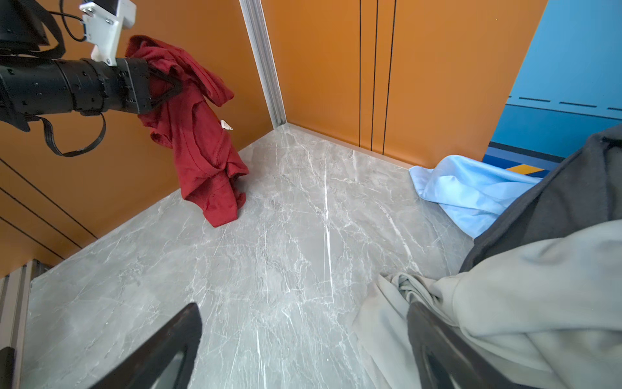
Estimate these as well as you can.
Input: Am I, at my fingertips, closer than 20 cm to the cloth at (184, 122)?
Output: nope
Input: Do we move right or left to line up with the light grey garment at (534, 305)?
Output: From what I can see, right.
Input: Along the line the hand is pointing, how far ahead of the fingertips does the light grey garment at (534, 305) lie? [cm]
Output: About 5.4 cm.
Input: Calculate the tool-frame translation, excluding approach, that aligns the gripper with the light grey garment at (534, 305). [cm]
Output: The gripper should go 18.8 cm right and 7.2 cm down.
